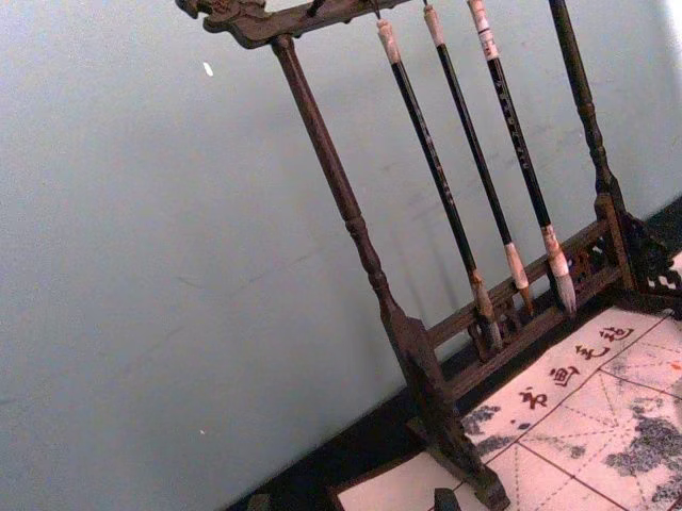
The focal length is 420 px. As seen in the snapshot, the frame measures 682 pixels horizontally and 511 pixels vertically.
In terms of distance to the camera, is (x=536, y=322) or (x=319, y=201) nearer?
(x=536, y=322)

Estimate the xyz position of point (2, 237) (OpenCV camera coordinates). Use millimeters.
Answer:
(-249, -8, 304)

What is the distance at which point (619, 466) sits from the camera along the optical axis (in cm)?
22.2

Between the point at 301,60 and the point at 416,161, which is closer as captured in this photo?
the point at 301,60

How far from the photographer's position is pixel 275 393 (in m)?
0.402

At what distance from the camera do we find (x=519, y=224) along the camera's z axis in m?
0.469

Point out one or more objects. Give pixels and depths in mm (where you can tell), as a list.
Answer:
- thin brushes [480,159]
- mat [596,414]: 252 mm
- rack [361,246]

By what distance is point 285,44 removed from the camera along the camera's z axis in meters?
0.244

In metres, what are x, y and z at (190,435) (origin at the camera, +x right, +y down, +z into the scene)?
(-0.139, 0.170, 0.380)

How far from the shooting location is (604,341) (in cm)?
29.3

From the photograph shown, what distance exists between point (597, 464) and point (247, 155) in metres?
0.322

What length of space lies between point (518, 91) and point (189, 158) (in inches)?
13.38

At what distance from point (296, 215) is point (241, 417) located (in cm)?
19.7

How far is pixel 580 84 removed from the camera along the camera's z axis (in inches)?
12.26

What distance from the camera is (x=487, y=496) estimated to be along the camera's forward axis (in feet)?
0.774

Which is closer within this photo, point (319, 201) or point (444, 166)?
point (319, 201)

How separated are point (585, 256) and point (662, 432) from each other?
153mm

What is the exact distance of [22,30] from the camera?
288 mm
